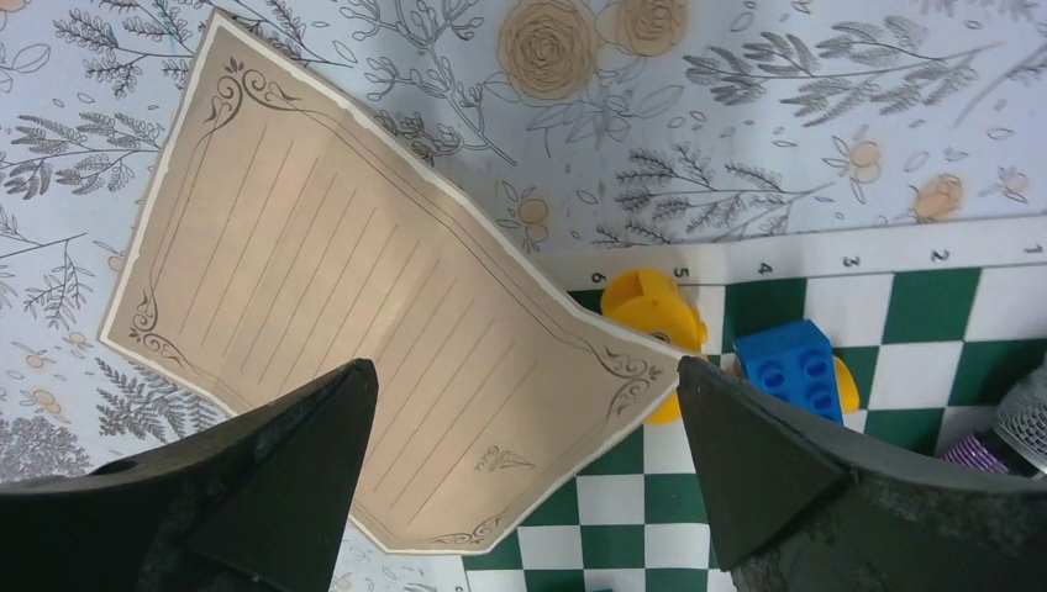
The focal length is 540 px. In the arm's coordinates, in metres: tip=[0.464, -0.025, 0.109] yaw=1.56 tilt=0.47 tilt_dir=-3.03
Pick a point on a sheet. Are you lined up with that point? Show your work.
Sheet: at (317, 258)
Where the gripper would land: (536, 292)
Gap right in the image ≈ -0.104 m
Gap up in the image ≈ -0.003 m
Image right, in the arm's axes = (cos(yaw), sin(yaw)) = (cos(1.56), sin(1.56)) = (0.011, 1.000)
Image up, in the arm's axes = (-sin(yaw), cos(yaw)) = (-1.000, 0.011)
Move = gap right × image right + gap up × image up = -0.104 × (0.011, 1.000) + (-0.003) × (-1.000, 0.011) = (0.002, -0.104) m
Target = tip + move = (0.464, -0.025) + (0.002, -0.104) = (0.466, -0.129) m
Length of the move = √(0.002² + (-0.104)²) = 0.104 m
Lined up (within 0.02 m)? 0.104 ≥ 0.02, so no
